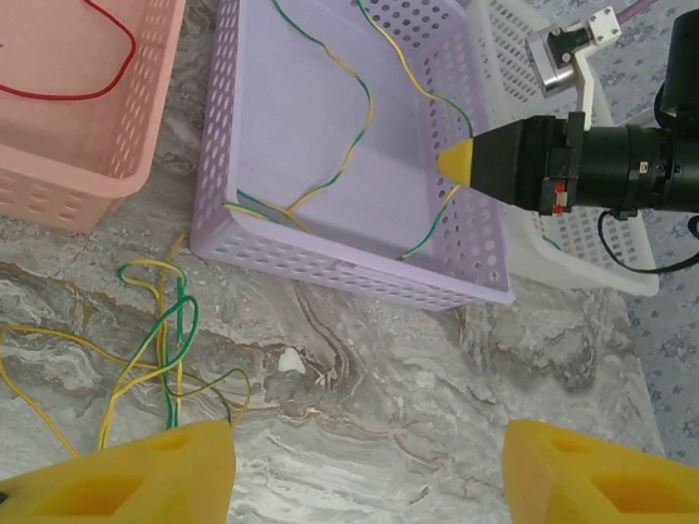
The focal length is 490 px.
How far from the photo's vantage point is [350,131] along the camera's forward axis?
466 millimetres

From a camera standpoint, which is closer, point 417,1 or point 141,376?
point 141,376

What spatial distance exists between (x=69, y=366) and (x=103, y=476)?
0.737 feet

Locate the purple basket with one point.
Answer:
[331,268]

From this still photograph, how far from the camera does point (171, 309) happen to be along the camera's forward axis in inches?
11.73

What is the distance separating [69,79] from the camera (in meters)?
0.313

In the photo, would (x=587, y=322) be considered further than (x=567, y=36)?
Yes

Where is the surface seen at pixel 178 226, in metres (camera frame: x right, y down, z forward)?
(-0.113, -0.024, 0.330)

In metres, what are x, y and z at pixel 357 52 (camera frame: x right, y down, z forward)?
(0.008, -0.221, 0.516)

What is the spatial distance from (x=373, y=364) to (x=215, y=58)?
26.4 centimetres

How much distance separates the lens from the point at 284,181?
396mm

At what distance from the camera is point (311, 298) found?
377 mm

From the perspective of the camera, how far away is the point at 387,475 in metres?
0.365

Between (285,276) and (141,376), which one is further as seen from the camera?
(285,276)

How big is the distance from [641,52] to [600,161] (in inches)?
19.11

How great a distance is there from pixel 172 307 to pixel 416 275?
158 mm

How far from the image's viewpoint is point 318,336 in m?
0.369

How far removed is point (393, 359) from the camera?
0.407m
